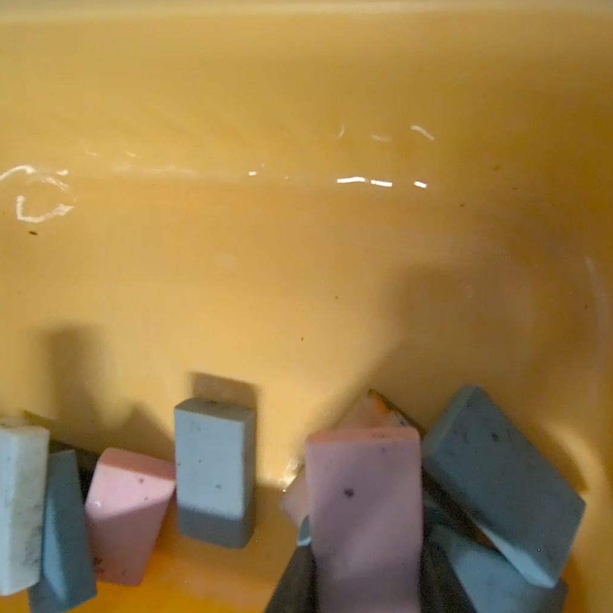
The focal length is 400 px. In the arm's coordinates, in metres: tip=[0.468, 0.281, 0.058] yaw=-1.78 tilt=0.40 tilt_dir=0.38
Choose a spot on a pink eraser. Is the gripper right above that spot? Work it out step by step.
Pink eraser: pixel (366, 487)
Spot straight below the gripper: (359, 560)
Offset right in the image ≈ 0.003 m
Offset up in the image ≈ 0.021 m
Image right, in the arm's axes = (cos(yaw), sin(yaw)) = (cos(-1.78), sin(-1.78)) = (-0.208, -0.978)
Image up, in the arm's axes = (-sin(yaw), cos(yaw)) = (0.978, -0.208)
Move = offset right × image right + offset up × image up = 0.003 × (-0.208, -0.978) + 0.021 × (0.978, -0.208) = (0.020, -0.007) m
Goal = tip + move = (0.468, 0.281) + (0.020, -0.007) = (0.488, 0.274) m
Length of the move = √(0.020² + (-0.007)²) = 0.021 m
Lined up (within 0.02 m)? 0.021 ≥ 0.02, so no
